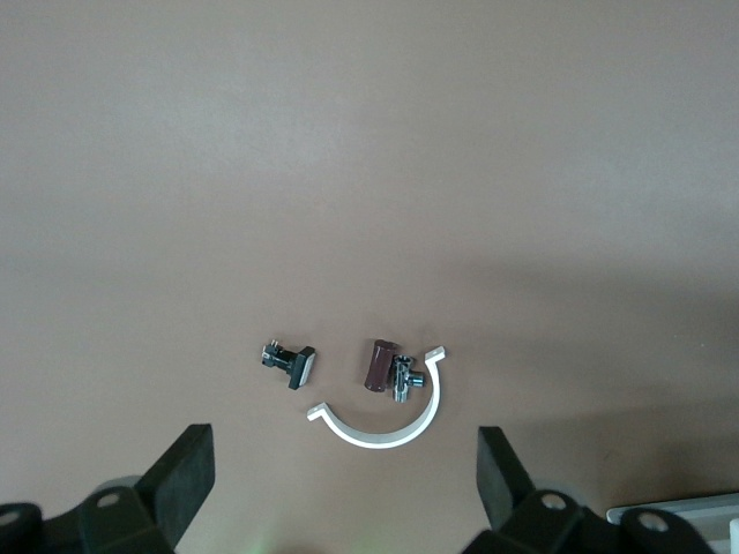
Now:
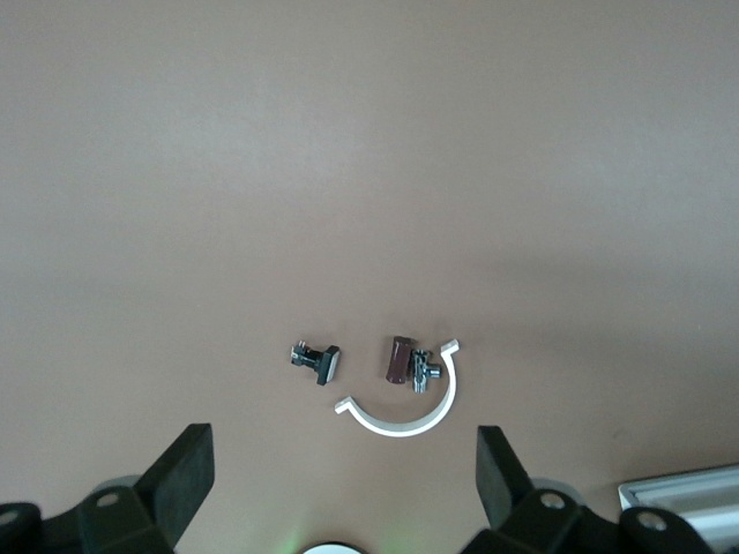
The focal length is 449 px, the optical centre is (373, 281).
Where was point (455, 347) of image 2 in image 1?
[441, 355]
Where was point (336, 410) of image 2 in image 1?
[308, 417]
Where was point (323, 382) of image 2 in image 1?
[296, 386]
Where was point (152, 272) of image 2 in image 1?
[114, 257]
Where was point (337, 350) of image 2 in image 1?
[313, 352]
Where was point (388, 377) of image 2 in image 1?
[367, 384]
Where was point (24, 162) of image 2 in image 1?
out of view
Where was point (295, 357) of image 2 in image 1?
[266, 357]
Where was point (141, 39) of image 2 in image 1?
out of view
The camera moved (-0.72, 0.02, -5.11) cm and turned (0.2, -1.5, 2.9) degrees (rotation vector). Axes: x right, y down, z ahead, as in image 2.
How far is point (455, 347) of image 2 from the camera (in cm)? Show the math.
In image 1: (441, 355)
Lens distortion: small
Without the rotation = (441, 355) rotated by (-0.2, 1.5, -2.9) degrees = (457, 353)
Disparity in y = 353 − 347 = 6 px, too small to triangulate
Estimated depth ≈ 61.5 cm
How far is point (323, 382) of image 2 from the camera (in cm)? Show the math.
In image 1: (296, 386)
Lens distortion: small
Without the rotation = (296, 386) rotated by (-0.2, 1.5, -2.9) degrees = (313, 391)
Disparity in x = 313 − 323 = -10 px
Pixels from centre = 313 − 373 = -60 px
Depth = (focal length × move right − pixels from centre × move ahead) ÷ disparity = (449 × (-0.72) − (-60) × (-5.11)) ÷ (-10) = (-323.28 − 306.6) ÷ (-10) = -629.88 ÷ (-10) = 63.0 cm
